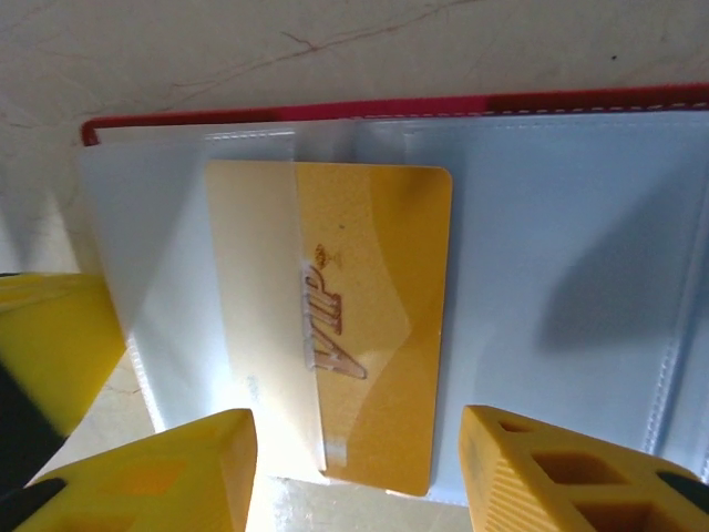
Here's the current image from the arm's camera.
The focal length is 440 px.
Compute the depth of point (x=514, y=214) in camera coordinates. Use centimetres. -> About 8.2 cm
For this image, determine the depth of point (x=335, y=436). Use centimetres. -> About 11.3 cm
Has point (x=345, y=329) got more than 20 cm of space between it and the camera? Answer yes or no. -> No
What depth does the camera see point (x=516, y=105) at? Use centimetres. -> About 8.4 cm
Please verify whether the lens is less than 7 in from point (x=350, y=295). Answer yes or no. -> Yes
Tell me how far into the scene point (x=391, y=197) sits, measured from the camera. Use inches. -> About 3.4 in
